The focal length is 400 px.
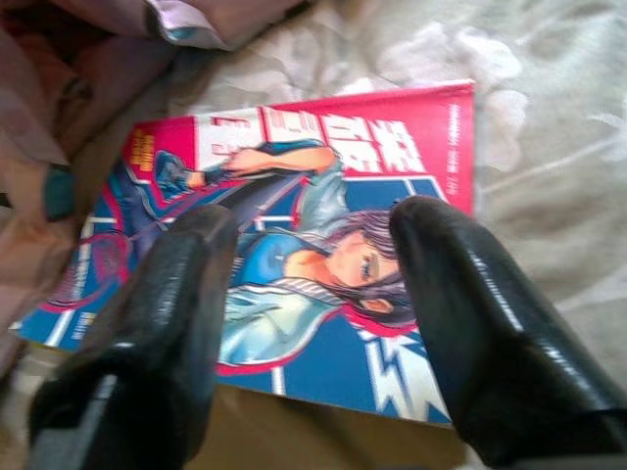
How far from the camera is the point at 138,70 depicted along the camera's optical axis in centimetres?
28.6

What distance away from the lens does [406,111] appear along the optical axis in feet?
0.63

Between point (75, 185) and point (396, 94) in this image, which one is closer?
point (396, 94)

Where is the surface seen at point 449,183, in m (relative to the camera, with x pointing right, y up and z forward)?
(0.059, 0.020, 0.164)

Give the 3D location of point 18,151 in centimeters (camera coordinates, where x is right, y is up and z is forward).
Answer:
(-16.2, 4.4, 21.7)

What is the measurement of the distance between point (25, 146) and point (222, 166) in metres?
0.11

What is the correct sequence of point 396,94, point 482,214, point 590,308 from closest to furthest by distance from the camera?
point 590,308 < point 482,214 < point 396,94

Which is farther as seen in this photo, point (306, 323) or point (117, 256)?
point (117, 256)

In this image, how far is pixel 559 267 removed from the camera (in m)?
0.14

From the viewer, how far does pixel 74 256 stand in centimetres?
22.1

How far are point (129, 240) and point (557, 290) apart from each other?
7.87 inches

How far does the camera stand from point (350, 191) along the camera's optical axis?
178 mm

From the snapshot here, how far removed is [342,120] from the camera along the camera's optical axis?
201 mm

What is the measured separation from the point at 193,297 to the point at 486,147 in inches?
6.03

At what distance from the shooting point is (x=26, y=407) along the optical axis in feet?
0.69

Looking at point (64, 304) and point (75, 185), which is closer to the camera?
point (64, 304)

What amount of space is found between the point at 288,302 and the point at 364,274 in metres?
0.03

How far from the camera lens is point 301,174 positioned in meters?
0.19

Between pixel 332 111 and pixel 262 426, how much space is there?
15.4cm

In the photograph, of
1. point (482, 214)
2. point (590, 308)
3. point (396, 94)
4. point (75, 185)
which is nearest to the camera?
point (590, 308)

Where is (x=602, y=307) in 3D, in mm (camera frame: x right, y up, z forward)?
(100, -26, 132)

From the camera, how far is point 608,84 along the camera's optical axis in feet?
0.55

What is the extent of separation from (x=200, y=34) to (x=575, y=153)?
227mm
